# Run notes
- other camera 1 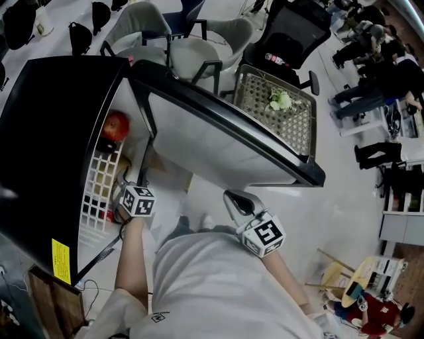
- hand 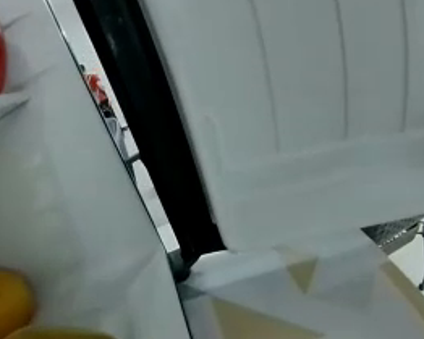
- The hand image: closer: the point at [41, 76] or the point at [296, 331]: the point at [41, 76]
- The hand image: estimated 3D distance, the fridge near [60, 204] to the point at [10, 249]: 7.0cm
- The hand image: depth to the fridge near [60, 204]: 17.1cm
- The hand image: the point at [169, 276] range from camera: 19.0cm
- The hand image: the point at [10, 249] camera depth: 16.4cm
